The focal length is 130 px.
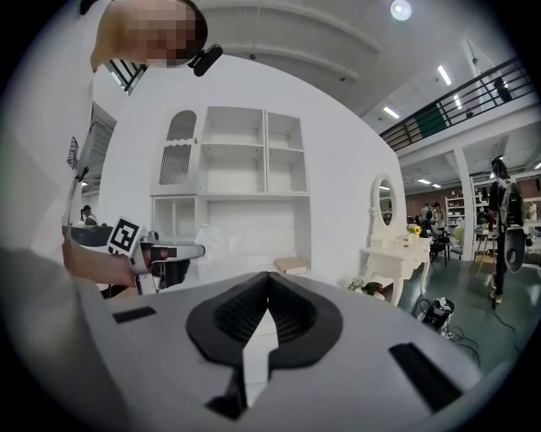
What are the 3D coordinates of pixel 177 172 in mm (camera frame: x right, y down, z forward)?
(-536, -226, 629)

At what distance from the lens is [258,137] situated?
951 mm

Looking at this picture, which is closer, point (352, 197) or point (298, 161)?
point (298, 161)

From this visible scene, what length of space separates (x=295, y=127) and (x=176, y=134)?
34.82 inches

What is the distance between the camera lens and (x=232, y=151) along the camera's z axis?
81.3cm

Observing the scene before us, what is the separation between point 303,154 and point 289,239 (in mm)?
675

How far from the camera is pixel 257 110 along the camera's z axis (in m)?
0.792

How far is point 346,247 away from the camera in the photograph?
1.148 meters

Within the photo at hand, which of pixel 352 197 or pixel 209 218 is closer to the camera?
pixel 209 218

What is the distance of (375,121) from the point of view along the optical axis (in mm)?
3438

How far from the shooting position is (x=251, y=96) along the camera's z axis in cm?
102.3

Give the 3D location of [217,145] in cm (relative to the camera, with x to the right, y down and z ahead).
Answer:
(-33.2, -41.5, 71.7)

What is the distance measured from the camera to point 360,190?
1231 mm

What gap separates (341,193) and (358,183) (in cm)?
31.9

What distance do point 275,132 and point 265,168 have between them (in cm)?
53.6

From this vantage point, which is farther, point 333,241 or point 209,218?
point 333,241

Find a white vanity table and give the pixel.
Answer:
(397,253)

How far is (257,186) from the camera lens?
99.8 cm
